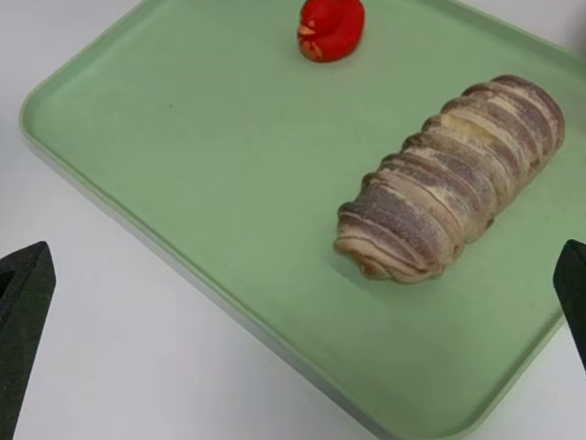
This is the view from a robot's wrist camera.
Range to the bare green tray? 44.4 cm
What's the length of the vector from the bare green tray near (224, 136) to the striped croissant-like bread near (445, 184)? 16.1 cm
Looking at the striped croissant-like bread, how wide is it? 6.6 cm
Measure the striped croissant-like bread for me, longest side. 14.8 cm
